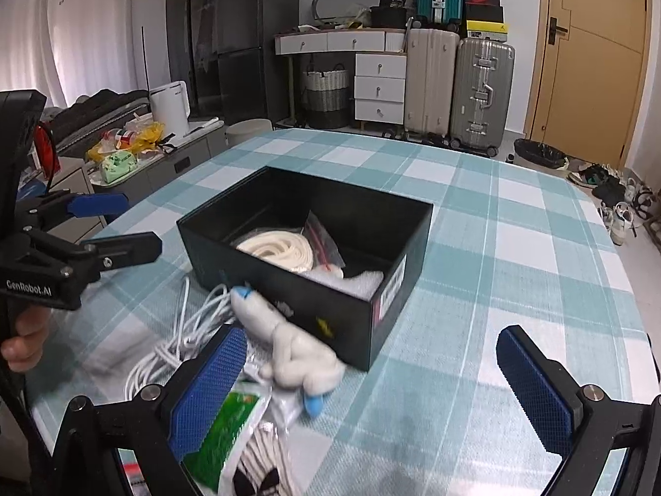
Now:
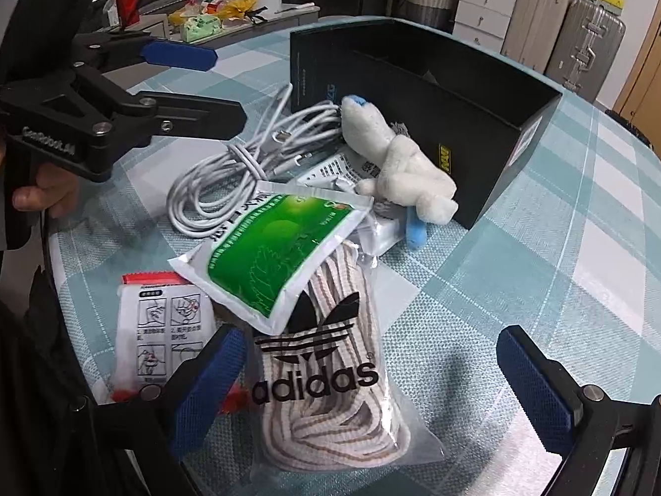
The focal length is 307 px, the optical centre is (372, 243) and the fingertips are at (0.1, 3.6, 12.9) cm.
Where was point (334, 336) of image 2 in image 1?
out of view
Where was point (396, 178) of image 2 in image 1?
[282, 369]
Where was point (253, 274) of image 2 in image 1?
[199, 463]
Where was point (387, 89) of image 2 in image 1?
[267, 273]
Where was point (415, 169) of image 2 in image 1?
[299, 352]
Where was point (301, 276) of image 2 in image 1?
[230, 464]
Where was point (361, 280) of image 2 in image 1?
[278, 454]
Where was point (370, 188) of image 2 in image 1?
[269, 373]
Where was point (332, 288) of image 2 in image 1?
[259, 464]
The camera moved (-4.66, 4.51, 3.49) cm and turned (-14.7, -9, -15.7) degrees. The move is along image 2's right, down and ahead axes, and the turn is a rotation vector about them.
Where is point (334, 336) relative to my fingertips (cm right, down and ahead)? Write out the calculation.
In image 1: out of view, so can't triangulate
Depth ≈ 10.5 cm
Right of the camera = (x − centre x) × depth ÷ focal length = (334 − 372) × 10.5 ÷ 307 = -1.3 cm
Down from the camera = (y − centre y) × depth ÷ focal length = (336 − 243) × 10.5 ÷ 307 = 3.2 cm
From the fingertips = (right, down, depth) − fingertips = (-1.3, 3.2, 10.5) − (0.1, 3.6, 12.9) = (-1.4, -0.4, -2.4) cm
Would closing now pinch that exact spot? yes
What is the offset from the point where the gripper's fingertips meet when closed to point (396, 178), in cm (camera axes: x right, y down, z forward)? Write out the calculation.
In image 1: (282, 369)
Lens distortion: too large to triangulate
Depth ≈ 13.9 cm
Right of the camera = (x − centre x) × depth ÷ focal length = (396 − 372) × 13.9 ÷ 307 = 1.1 cm
Down from the camera = (y − centre y) × depth ÷ focal length = (178 − 243) × 13.9 ÷ 307 = -2.9 cm
From the fingertips = (right, down, depth) − fingertips = (1.1, -2.9, 13.9) − (0.1, 3.6, 12.9) = (1.0, -6.5, 1.0) cm
Would closing now pinch that exact spot? no
